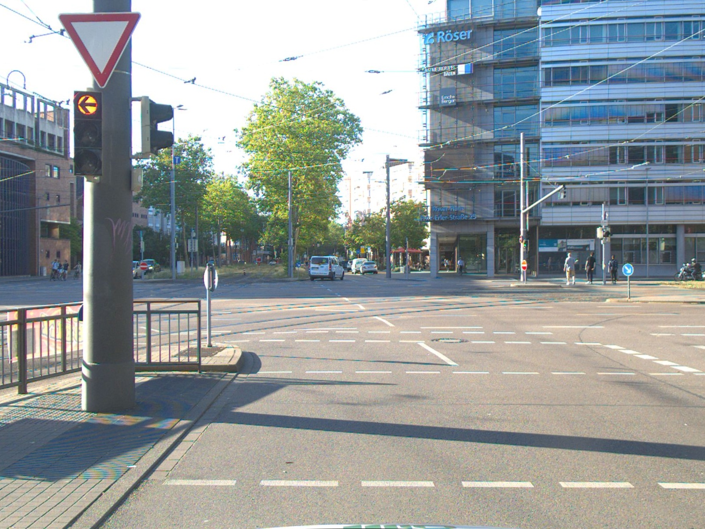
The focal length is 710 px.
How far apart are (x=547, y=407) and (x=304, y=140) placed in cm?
5940

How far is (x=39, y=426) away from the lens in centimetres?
680

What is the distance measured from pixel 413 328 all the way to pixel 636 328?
5232mm

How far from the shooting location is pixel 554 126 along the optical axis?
198ft

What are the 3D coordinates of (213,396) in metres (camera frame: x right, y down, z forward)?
(-1.59, 1.44, 8.16)

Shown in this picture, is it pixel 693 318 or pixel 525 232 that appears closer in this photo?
pixel 693 318

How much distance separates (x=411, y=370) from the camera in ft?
33.9

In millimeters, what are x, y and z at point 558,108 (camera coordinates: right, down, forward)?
(17465, -12597, 60083)

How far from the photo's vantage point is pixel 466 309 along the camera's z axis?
2266 cm

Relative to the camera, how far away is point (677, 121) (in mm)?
59179

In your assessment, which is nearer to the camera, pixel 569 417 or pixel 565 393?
pixel 569 417

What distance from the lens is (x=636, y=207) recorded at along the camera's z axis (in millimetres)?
59000

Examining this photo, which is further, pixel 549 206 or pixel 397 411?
pixel 549 206

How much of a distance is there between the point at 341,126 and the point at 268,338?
53750 millimetres

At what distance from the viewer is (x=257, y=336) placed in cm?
1525

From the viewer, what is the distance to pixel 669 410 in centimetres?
759

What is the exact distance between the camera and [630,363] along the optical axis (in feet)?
36.5

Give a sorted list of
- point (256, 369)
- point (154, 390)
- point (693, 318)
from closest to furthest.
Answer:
point (154, 390) → point (256, 369) → point (693, 318)

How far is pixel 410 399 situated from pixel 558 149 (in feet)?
183

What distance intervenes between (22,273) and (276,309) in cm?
6199

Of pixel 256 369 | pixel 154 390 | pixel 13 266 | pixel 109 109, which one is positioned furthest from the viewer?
pixel 13 266

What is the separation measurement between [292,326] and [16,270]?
66.9 m

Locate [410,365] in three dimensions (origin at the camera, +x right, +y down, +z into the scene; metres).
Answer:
(0.89, 1.48, 10.90)
